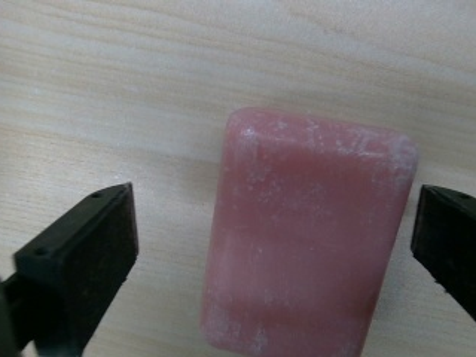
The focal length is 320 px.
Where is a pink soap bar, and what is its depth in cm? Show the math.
Position in the image: (317, 173)
Endpoints: (213, 225), (390, 251)
Span in pixels = √((390 − 213)² + (251 − 225)²) = 179 px
Actual span ≈ 5.1 cm
Depth = focal length × actual span ÷ span in pixels = 320 × 5.1 ÷ 179 = 9.1 cm
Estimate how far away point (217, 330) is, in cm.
10.4
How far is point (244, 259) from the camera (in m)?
0.10
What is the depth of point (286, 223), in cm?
9.1
